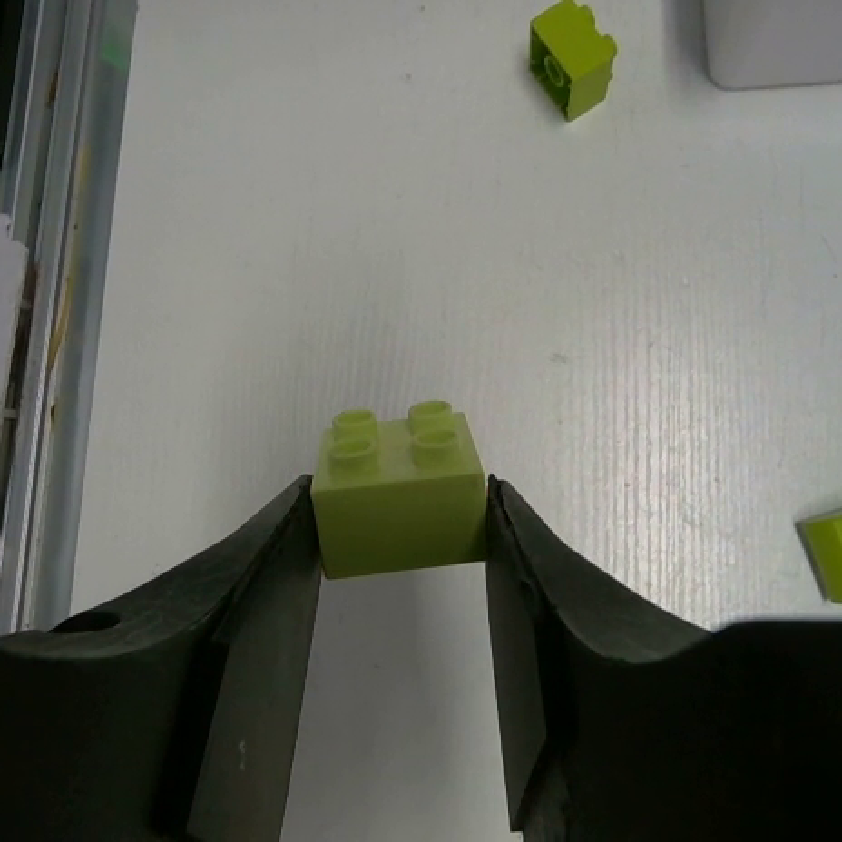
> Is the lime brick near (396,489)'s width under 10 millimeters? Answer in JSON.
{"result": false}
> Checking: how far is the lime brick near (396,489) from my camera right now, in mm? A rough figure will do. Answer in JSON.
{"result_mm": 127}
